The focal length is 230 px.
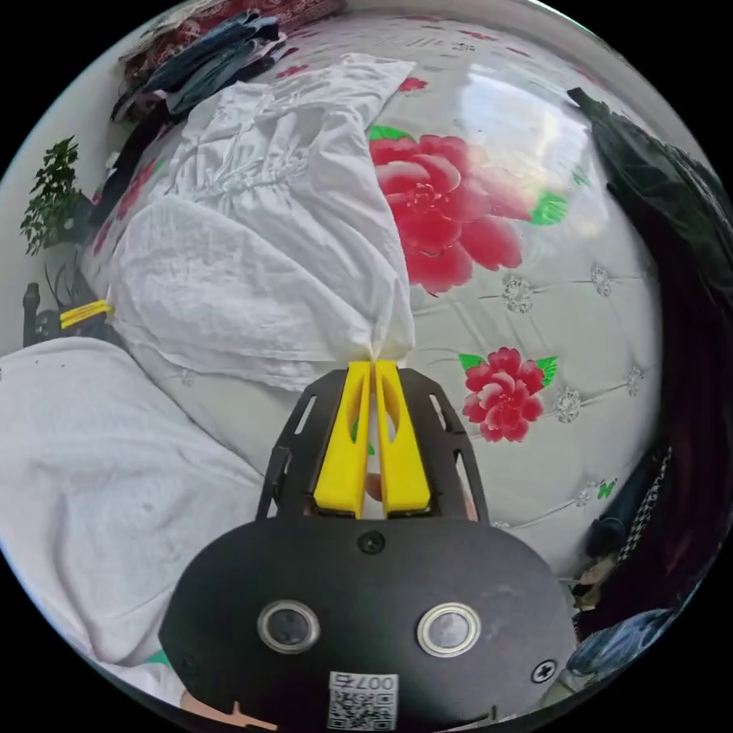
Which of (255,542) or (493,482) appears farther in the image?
(493,482)

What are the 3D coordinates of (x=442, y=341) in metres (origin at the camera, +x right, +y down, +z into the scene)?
(0.081, -0.027, 0.232)

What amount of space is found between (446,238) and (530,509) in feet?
1.155

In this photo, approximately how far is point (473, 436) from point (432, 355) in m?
0.100

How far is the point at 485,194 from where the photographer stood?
0.215 metres

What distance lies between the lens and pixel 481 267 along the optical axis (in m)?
0.222

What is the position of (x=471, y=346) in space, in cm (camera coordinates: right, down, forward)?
(11.2, -2.1, 22.7)

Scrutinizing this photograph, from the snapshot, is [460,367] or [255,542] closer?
[255,542]

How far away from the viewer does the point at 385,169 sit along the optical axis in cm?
23.7

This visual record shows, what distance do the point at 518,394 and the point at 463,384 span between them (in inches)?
2.66

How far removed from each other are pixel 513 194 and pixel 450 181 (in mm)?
86

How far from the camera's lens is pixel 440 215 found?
0.228 meters

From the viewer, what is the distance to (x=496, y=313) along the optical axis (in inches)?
8.69

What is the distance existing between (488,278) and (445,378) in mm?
122

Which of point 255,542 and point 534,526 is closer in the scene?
point 255,542

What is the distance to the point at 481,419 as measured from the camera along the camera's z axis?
22.6cm

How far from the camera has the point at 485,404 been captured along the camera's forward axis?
0.739ft

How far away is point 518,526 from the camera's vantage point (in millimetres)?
216

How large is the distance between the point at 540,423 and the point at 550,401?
2.9cm

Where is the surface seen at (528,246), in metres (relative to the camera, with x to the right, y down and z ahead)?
(0.195, -0.143, 0.209)

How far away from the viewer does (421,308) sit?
0.772 ft
